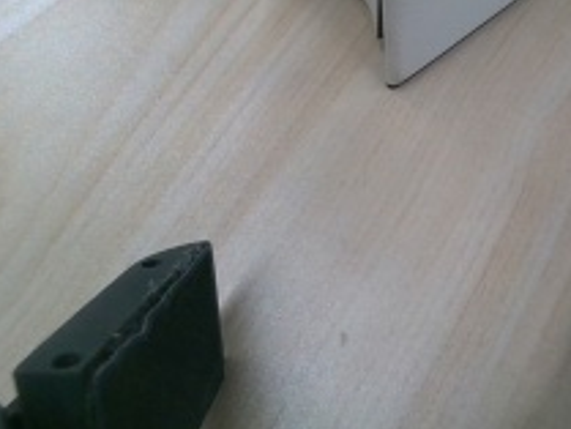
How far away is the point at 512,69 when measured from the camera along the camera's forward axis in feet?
0.412

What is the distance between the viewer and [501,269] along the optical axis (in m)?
0.107

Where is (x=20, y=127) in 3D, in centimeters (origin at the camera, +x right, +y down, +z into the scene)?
(-5.5, -1.8, 13.7)

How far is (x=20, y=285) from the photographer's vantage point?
121 mm

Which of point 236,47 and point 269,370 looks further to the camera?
point 236,47

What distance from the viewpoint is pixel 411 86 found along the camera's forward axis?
12.8 centimetres

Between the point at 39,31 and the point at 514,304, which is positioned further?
the point at 39,31

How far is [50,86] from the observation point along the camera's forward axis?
0.141m

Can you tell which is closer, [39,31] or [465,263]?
[465,263]

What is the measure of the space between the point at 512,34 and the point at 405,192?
0.048 m

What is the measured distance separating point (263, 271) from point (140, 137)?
0.041m

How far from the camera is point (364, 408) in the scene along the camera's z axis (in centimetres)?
10.0

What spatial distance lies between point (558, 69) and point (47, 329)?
0.116m

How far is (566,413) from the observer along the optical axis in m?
0.093

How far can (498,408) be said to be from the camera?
9.6cm

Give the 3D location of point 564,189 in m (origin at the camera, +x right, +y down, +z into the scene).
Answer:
(0.056, -0.005, 0.111)

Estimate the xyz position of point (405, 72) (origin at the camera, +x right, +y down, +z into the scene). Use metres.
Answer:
(0.026, -0.031, 0.126)

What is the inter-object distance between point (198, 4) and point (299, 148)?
0.048 meters

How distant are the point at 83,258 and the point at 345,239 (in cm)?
5.0

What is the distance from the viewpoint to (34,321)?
11.7 centimetres

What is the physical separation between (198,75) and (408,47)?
0.047m
